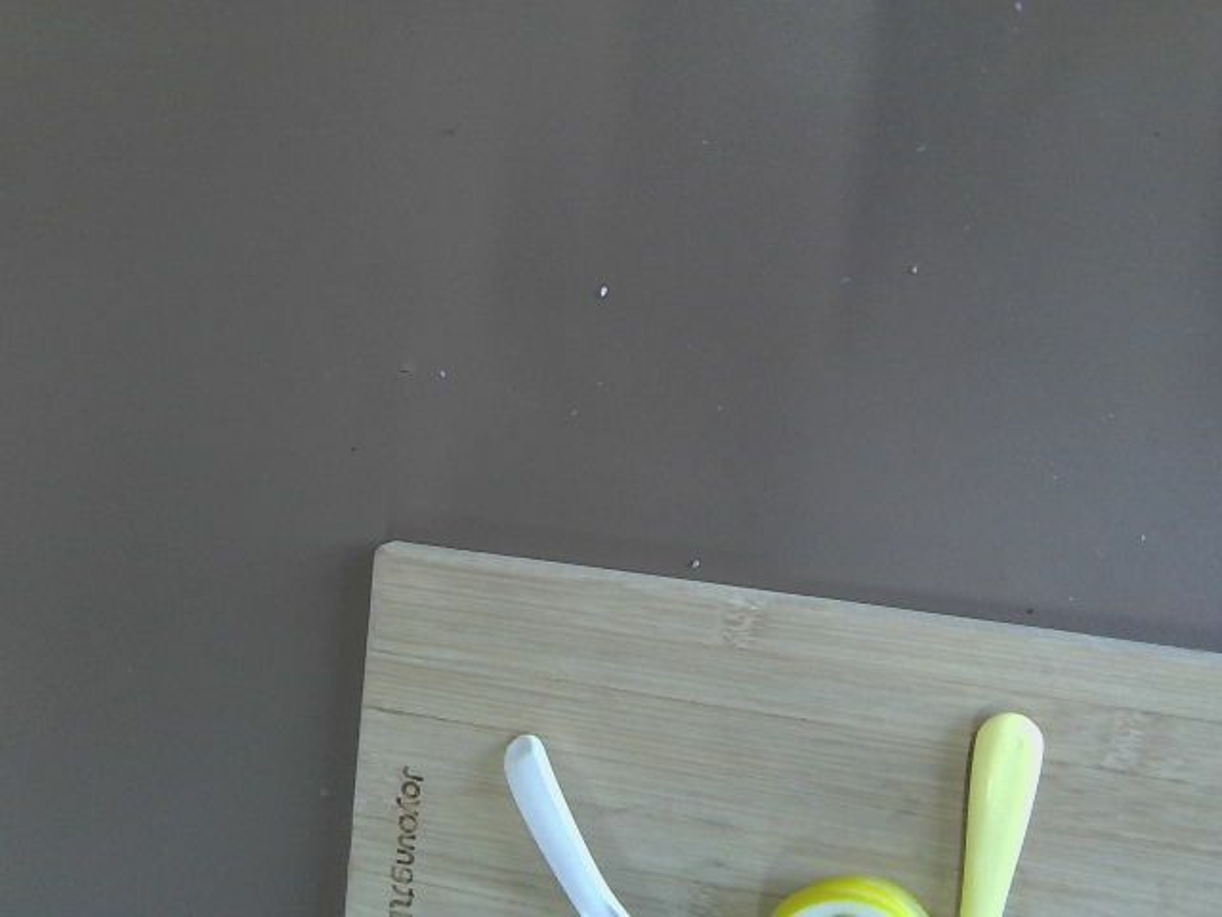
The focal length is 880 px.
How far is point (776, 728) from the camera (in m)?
0.318
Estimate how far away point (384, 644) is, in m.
0.343
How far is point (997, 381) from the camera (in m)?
0.314
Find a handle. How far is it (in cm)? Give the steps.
Location: (1007, 755)
Edges: (969, 812), (1028, 820)
Size in pixels = sqrt((1028 - 969)^2 + (820 - 812)^2) = 60 px
Physical size ≈ 2.0 cm
Distance = focal length * physical size / size in pixels = 880 * 2.0 / 60 = 29.3 cm
